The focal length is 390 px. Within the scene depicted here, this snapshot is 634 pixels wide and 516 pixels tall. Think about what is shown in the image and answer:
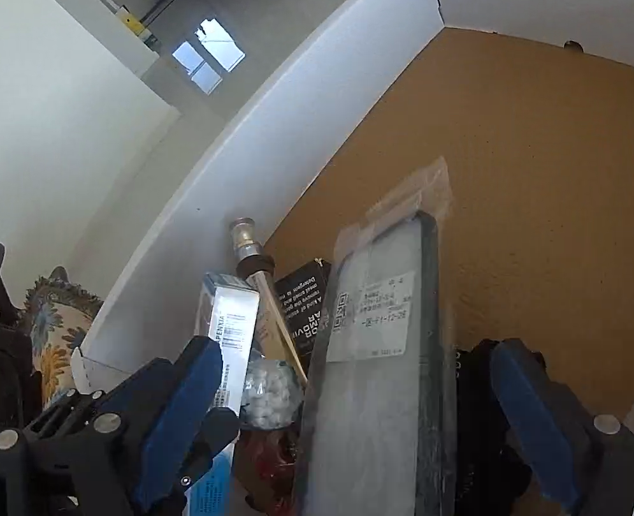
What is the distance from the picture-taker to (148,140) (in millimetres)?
1841

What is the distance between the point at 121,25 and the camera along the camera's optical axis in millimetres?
2348

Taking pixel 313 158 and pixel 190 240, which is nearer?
pixel 190 240

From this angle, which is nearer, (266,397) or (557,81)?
(266,397)

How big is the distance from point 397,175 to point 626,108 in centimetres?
20.6

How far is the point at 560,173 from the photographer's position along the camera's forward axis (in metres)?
0.242

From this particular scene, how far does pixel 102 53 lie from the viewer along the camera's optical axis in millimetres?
1416

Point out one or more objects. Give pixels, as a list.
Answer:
- bagged phone case (378,412)

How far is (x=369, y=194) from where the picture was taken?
318 mm

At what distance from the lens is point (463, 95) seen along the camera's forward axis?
0.314m

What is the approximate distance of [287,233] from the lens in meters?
0.338

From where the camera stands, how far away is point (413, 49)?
1.118 ft

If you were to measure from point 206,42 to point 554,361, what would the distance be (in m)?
2.827

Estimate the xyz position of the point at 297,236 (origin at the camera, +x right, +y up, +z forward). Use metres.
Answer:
(-0.016, 0.018, 0.331)

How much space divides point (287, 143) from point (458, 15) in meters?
0.239

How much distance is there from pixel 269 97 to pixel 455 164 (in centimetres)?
15.4

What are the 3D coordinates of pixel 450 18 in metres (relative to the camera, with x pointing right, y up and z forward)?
(0.140, 0.258, 0.349)

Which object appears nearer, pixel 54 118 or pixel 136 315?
pixel 136 315
